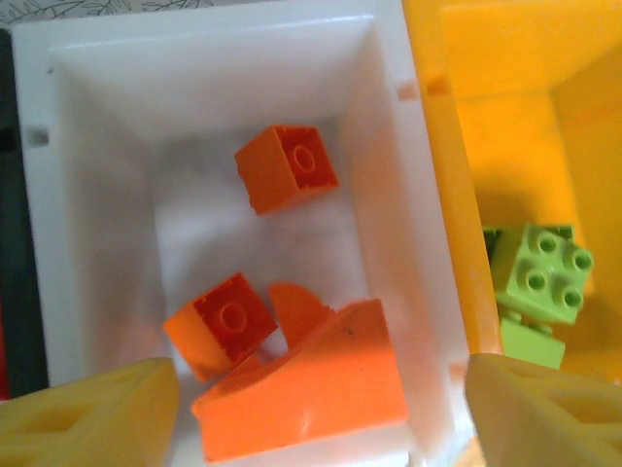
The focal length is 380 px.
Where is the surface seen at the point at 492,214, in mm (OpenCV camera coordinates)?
(93, -10, 196)

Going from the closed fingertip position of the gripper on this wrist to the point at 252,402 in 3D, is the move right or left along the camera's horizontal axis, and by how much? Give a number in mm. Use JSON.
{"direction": "left", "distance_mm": 20}

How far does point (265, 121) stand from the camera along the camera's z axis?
0.184 m

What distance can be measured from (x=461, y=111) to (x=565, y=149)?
0.199 ft

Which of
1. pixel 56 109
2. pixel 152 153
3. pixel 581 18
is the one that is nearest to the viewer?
pixel 56 109

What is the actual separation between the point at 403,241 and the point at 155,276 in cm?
11.3

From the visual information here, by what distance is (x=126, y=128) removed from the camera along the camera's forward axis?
161 millimetres

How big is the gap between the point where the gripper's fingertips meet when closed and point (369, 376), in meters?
0.031

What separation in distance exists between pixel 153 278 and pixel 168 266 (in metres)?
0.013

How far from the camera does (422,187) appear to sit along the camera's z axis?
115mm

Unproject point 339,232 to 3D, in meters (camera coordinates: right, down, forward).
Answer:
(0.013, -0.001, 0.191)

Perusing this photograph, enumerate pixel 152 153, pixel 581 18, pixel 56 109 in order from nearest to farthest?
1. pixel 56 109
2. pixel 581 18
3. pixel 152 153

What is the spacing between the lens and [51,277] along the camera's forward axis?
10.5 cm

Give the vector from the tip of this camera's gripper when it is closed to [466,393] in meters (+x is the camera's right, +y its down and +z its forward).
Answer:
(0.037, 0.006, 0.001)

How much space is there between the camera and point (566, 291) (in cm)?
14.9

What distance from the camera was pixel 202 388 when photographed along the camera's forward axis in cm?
17.5

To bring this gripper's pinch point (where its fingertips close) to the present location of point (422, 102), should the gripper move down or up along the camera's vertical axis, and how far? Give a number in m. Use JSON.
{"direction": "up", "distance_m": 0.075}

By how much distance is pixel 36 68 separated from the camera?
0.110 metres

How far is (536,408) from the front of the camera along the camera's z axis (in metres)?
0.065

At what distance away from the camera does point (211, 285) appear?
182mm

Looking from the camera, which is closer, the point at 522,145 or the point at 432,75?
the point at 432,75

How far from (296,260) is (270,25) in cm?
10.4

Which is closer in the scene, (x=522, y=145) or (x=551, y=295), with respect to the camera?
(x=551, y=295)

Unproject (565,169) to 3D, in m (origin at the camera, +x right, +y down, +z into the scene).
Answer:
(0.135, -0.035, 0.202)

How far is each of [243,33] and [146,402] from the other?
0.351 ft

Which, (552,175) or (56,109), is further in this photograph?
(552,175)

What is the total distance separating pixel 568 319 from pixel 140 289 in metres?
0.172
